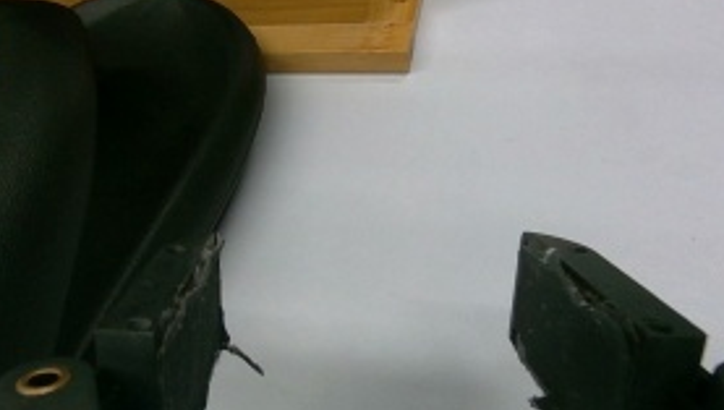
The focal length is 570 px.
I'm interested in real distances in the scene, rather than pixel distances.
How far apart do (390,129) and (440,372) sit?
3.58 inches

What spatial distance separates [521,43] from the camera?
22.5 centimetres

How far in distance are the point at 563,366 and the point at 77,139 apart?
4.57 inches

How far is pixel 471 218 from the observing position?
0.170 m

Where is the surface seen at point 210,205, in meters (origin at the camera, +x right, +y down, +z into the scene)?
(-0.045, 0.000, 0.166)

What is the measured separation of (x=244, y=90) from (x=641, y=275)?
0.432 ft

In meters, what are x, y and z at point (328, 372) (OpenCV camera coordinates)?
(-0.009, 0.042, 0.142)

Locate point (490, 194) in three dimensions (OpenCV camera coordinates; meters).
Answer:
(0.038, -0.003, 0.176)

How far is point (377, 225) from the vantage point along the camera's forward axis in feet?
0.563

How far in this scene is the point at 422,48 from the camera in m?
0.230

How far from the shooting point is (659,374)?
68 mm

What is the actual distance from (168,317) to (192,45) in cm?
16.0

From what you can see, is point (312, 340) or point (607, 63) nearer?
point (312, 340)

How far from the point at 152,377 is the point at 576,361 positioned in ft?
0.187

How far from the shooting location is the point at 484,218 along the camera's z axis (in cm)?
17.0

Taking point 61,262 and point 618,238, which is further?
point 618,238

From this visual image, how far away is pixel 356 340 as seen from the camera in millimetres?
147

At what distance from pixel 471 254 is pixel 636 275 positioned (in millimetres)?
42

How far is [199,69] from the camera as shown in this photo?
199mm

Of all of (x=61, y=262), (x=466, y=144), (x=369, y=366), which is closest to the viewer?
(x=61, y=262)

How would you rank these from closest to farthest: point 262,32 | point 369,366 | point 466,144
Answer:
point 369,366 → point 466,144 → point 262,32

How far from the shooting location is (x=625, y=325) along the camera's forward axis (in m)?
0.071

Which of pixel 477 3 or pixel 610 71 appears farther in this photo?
pixel 477 3
